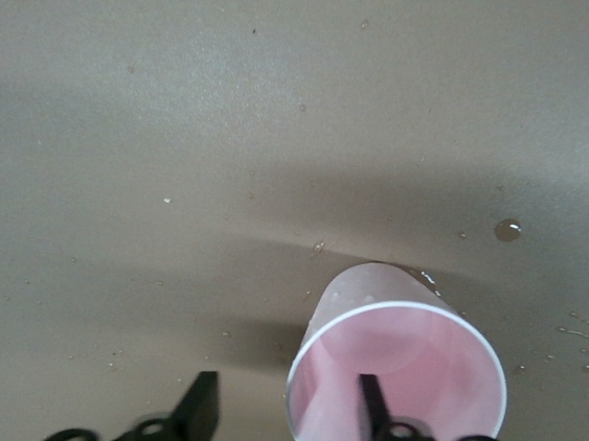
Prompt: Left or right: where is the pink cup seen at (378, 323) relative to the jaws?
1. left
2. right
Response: 2

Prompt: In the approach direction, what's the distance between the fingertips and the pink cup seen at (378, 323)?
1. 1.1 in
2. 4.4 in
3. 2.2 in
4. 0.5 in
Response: 3

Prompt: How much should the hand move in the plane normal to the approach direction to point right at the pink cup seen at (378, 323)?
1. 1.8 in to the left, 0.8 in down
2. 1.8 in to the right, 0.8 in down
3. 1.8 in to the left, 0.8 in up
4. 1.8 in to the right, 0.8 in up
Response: 4

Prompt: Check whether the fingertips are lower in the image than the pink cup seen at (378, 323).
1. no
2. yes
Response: 2

